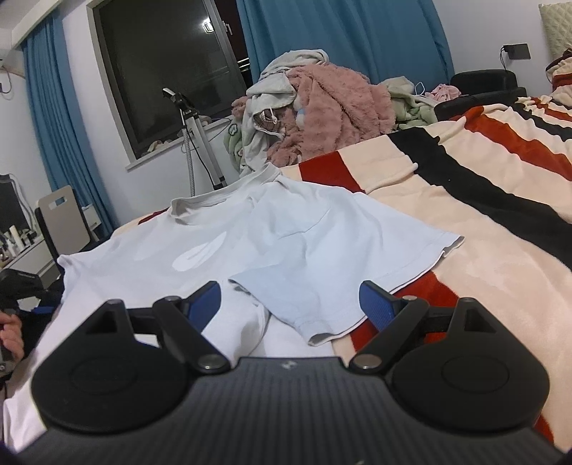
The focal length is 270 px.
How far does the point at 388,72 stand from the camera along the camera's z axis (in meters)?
1.442

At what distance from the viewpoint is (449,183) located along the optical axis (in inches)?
13.39

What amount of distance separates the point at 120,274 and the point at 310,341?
0.351 m

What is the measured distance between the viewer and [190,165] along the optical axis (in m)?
1.359

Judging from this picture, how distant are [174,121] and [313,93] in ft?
3.512

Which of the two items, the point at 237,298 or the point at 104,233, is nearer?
the point at 237,298

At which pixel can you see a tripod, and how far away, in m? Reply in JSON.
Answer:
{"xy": [193, 132], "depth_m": 1.239}

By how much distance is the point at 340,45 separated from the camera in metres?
1.367

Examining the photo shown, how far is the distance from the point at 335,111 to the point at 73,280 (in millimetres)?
1009

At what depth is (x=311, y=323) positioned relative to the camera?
184 millimetres

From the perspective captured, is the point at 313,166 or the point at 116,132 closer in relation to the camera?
the point at 313,166

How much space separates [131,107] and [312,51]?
50.56 inches

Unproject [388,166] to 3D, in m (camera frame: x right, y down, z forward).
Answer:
(0.170, -0.096, 0.434)

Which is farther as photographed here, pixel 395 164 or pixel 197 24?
pixel 197 24

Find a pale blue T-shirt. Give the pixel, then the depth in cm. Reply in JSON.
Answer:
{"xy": [286, 243], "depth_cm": 30.2}

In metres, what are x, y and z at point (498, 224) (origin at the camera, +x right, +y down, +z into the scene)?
(0.231, 0.003, 0.229)

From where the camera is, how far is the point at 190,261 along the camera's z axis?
0.342 meters

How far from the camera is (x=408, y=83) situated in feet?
4.330

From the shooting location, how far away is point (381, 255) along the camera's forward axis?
236 mm

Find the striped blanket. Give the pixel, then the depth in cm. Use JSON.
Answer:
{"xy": [482, 229], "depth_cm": 23.4}
